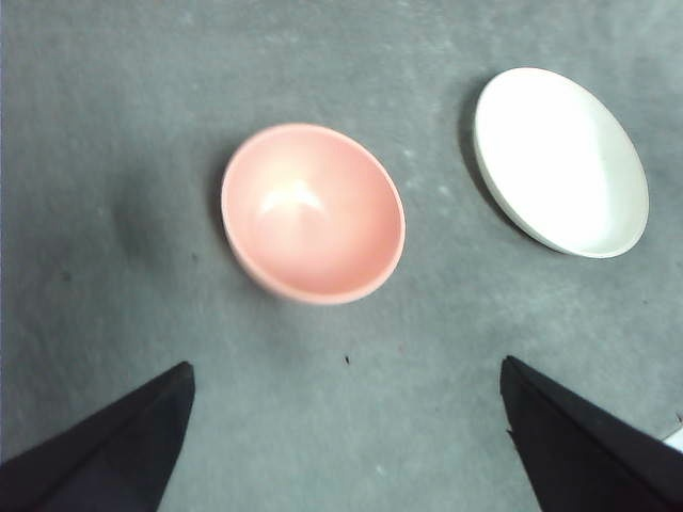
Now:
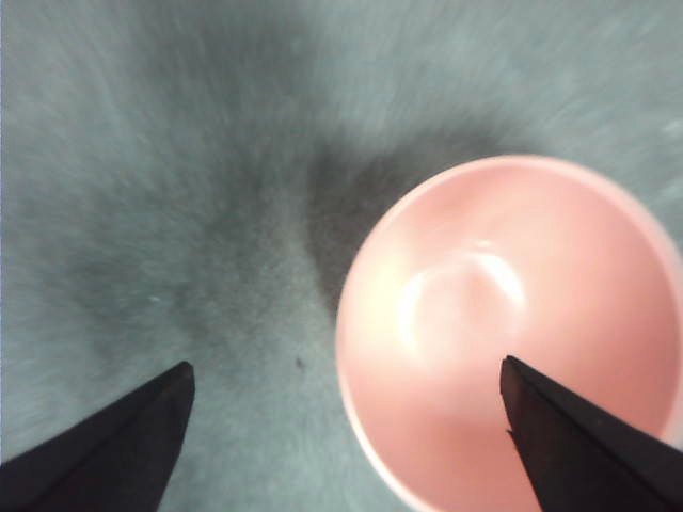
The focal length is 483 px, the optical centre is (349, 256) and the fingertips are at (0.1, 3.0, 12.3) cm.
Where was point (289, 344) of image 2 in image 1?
[187, 245]
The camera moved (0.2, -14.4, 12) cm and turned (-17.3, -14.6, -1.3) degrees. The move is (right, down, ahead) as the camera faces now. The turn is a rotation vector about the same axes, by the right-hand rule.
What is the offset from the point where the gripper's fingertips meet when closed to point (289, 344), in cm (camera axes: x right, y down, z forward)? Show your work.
Match in image 1: (187, 245)
Lens distortion: small
Without the rotation = (187, 245) rotated by (17.3, 14.6, 1.3) degrees = (314, 95)
Shift in y = 95 - 344 = -249 px
Pixels from centre = 95 - 256 = -161 px
Depth = (focal length * move down - pixels from centre * move ahead) / shift = (483 * (-14.4) - (-161) * 12) / (-249) = (-6955.2 - (-1932)) / (-249) = -5023.2 / (-249) = 20.2 cm
Right of the camera = (x - centre x) * depth / focal length = (289 - 349) * 20.2 / 483 = -2.5 cm
Down from the camera = (y - centre y) * depth / focal length = (344 - 256) * 20.2 / 483 = 3.7 cm
From the fingertips = (right, down, depth) - fingertips = (-2.5, 3.7, 20.2) - (0.1, 3.0, 12.3) = (-2.6, 0.7, 7.9) cm
Between the fingers? no
